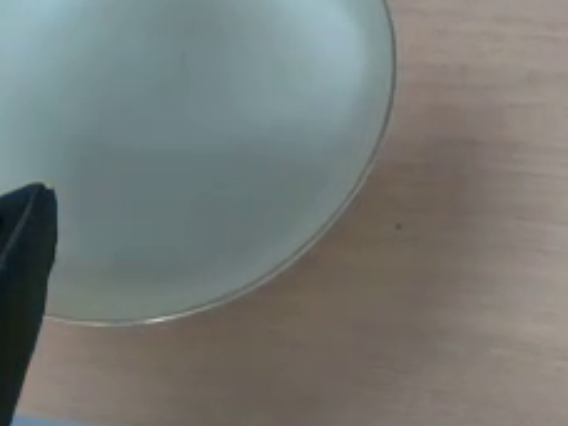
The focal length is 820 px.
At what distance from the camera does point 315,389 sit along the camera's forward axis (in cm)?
20.9

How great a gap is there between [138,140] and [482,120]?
101 mm

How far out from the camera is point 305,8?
0.834 feet

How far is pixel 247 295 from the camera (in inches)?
8.73

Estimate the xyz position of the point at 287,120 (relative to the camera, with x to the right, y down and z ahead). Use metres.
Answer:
(0.001, -0.027, 0.243)

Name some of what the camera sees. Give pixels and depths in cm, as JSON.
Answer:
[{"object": "shallow cream dish", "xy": [150, 93], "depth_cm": 25.3}]

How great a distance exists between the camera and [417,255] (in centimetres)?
22.0

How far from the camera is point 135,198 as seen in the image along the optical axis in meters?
0.24

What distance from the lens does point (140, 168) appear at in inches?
9.48

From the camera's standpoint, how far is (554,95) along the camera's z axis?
23.6 cm

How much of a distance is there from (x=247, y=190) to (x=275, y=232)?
0.02 metres

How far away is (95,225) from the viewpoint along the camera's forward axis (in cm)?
23.5

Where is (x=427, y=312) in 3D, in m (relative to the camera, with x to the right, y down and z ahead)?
(0.038, 0.026, 0.213)

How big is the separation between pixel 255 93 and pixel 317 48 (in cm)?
2.4

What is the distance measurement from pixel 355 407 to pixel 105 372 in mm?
67
